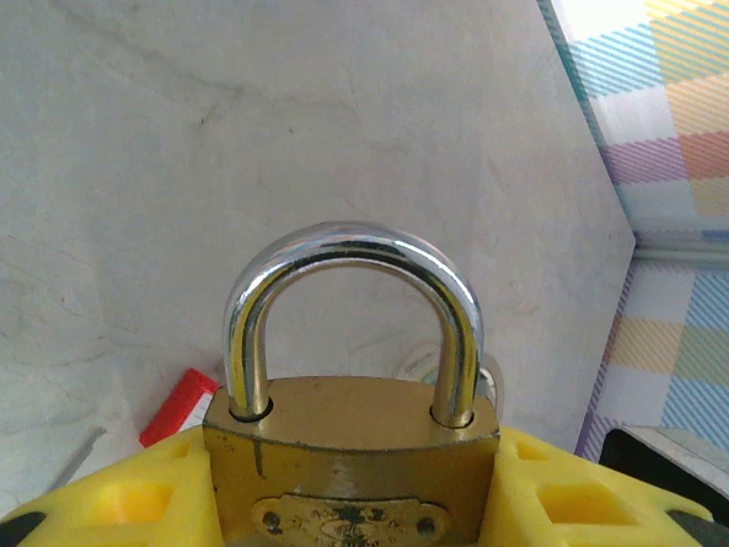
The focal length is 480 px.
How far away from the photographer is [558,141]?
558 millimetres

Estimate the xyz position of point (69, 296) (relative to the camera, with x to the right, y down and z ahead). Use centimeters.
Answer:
(-13.5, 1.1, 21.5)

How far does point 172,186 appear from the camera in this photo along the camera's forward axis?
0.25 m

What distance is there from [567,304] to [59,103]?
576 mm

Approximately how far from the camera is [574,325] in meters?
0.64

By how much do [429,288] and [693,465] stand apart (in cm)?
8.9

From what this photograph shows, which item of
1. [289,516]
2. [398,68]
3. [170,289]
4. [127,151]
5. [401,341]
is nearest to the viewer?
[289,516]

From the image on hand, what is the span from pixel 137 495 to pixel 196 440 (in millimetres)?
15

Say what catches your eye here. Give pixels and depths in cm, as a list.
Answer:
- padlock (350, 430): 7.8 cm

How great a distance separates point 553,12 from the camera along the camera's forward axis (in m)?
0.53

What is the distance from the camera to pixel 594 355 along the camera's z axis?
2.296ft

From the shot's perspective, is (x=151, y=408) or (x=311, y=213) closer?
(x=151, y=408)

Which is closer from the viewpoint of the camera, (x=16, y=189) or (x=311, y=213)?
(x=16, y=189)

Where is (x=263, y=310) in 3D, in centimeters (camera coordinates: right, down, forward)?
(-1.6, 0.6, 7.7)

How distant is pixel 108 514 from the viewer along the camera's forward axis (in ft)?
0.23

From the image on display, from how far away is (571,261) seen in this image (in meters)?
0.61

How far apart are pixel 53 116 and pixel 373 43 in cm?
21.5

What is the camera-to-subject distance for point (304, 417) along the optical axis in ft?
0.27
